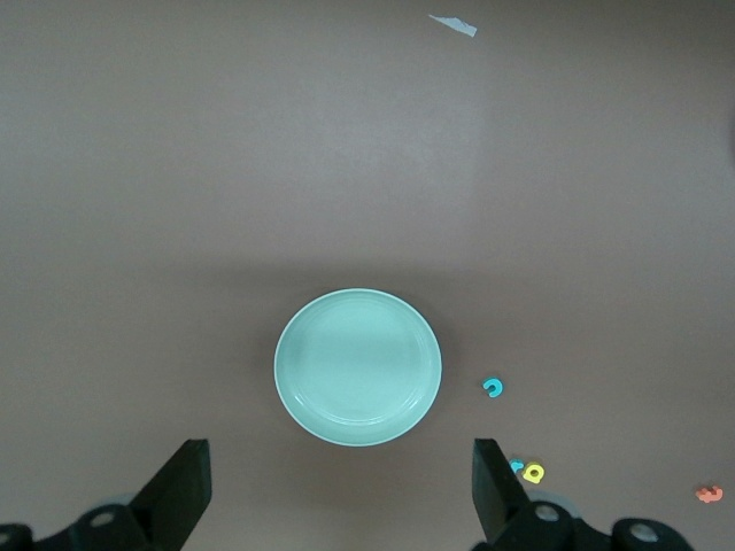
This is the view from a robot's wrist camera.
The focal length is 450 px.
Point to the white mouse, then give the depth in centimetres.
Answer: Not in the image.
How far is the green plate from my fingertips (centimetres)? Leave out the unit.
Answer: 38.5
